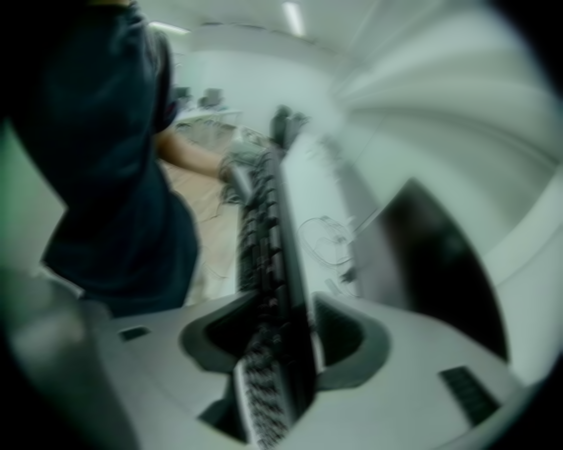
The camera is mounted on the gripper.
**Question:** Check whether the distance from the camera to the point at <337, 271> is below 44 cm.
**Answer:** no

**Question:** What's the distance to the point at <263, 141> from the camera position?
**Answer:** The distance from the camera to the point at <263, 141> comes out to 24.0 cm.

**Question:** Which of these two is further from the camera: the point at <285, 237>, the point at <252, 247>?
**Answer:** Comparing the point at <252, 247> and the point at <285, 237>, the more distant object is the point at <252, 247>.

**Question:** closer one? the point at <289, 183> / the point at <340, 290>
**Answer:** Measured from the camera, the closer of the point at <289, 183> and the point at <340, 290> is the point at <340, 290>.

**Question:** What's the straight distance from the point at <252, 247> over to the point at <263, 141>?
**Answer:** From the point at <252, 247> to the point at <263, 141> it is 21.7 cm.

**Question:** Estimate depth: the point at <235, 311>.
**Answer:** In camera coordinates, the point at <235, 311> has a depth of 7.1 cm.

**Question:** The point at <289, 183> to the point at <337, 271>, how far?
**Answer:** The straight-line distance between the point at <289, 183> and the point at <337, 271> is 63.7 cm.

